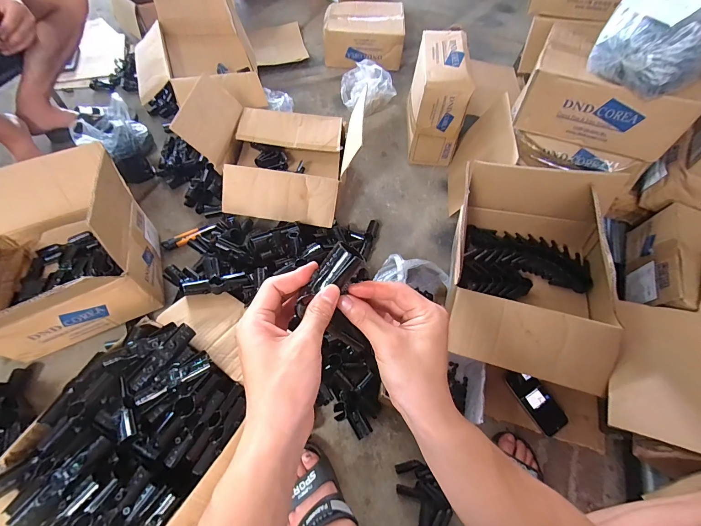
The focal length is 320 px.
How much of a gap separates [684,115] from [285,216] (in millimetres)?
917

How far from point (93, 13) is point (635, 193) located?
7.690 feet

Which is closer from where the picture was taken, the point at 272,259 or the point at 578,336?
the point at 578,336

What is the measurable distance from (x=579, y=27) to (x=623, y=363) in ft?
2.747

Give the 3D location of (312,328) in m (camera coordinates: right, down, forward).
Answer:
(-0.031, 0.053, 0.256)

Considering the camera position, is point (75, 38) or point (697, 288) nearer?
point (697, 288)

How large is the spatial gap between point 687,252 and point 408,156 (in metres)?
0.766

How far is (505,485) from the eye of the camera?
0.271 m

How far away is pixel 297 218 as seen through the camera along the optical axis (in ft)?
2.893

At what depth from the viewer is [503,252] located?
2.708 ft

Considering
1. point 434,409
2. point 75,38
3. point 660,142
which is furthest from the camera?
point 75,38

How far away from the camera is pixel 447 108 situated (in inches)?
36.58

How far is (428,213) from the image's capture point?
3.332 ft

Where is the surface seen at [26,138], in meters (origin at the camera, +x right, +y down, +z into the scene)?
(-0.988, -0.379, 0.967)

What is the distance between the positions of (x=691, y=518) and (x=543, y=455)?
0.340 metres

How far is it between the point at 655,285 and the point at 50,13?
5.584 ft

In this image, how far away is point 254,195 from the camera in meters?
0.866

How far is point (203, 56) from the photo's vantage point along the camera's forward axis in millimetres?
1171

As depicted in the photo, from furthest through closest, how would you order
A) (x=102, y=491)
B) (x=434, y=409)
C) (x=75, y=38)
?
(x=75, y=38) → (x=102, y=491) → (x=434, y=409)

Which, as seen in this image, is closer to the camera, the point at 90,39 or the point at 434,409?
the point at 434,409

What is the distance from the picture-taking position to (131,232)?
2.426ft

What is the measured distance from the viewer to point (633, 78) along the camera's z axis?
2.097ft

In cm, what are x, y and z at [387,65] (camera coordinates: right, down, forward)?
(16.2, -87.0, 140.0)
